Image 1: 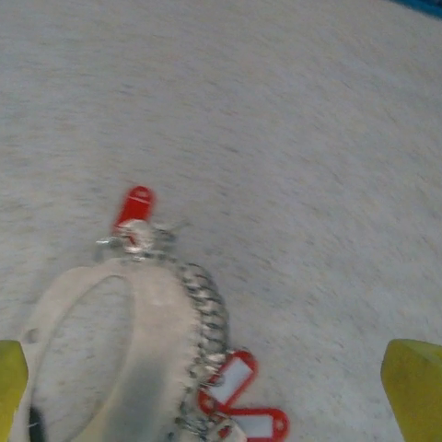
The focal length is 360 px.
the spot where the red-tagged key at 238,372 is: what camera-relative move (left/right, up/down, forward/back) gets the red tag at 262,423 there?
16 millimetres left, then 32 millimetres up, then 7 millimetres forward
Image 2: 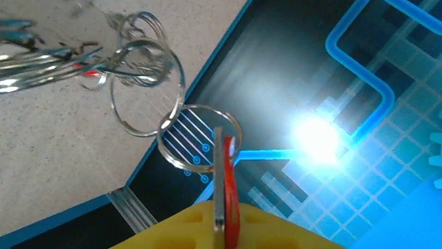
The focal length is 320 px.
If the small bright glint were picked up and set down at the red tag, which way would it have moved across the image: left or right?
left
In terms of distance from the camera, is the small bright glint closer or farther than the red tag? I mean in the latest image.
farther
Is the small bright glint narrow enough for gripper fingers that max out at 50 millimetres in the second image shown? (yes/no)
no
